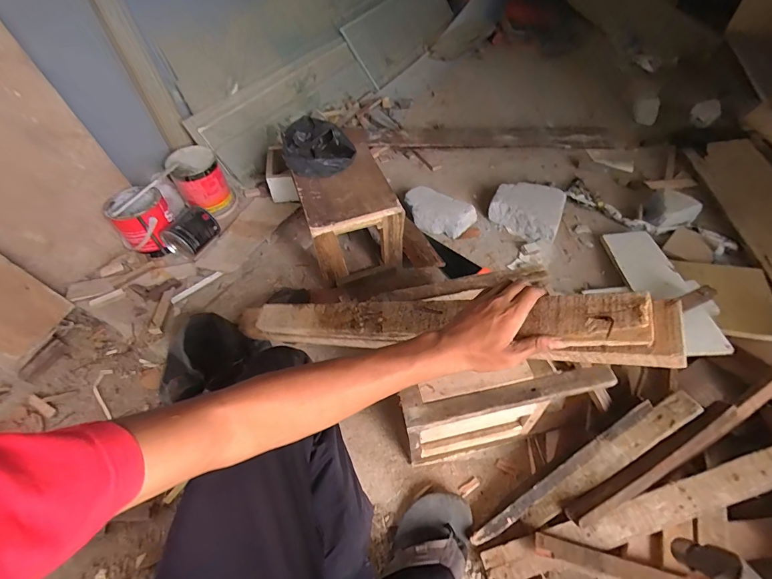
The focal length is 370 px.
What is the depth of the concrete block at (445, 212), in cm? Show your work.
Edges: (404, 195), (475, 222)
True span ≈ 23.5 cm
Span in the image = √((475 - 404)² + (222 - 195)²) = 76 px
Depth = focal length · true span / span in the image = 370 · 23.5 / 76 = 114.4 cm
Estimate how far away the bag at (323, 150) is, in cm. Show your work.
Edges: (281, 149), (356, 149)
True span ≈ 20.0 cm
Span in the image = 356 - 281 = 75 px
Depth = focal length · true span / span in the image = 370 · 20.0 / 75 = 98.7 cm
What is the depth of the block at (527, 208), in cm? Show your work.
Edges: (487, 212), (563, 212)
True span ≈ 22.9 cm
Span in the image = 563 - 487 = 76 px
Depth = focal length · true span / span in the image = 370 · 22.9 / 76 = 111.5 cm
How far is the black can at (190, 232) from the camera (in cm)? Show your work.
Edges: (170, 252), (209, 212)
True span ≈ 16.7 cm
Span in the image = √((209 - 170)² + (252 - 212)²) = 56 px
Depth = focal length · true span / span in the image = 370 · 16.7 / 56 = 110.3 cm
